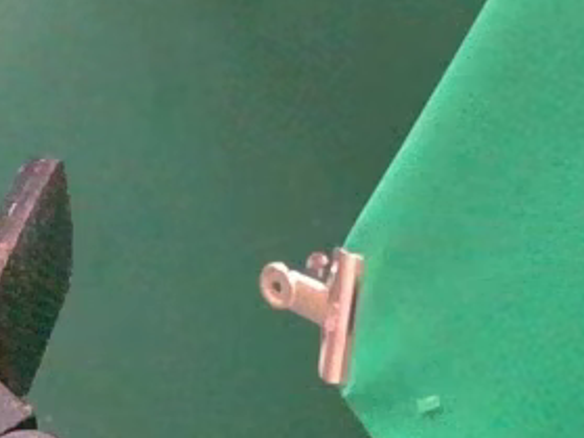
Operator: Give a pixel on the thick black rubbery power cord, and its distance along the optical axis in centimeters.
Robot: I can't see the thick black rubbery power cord here.
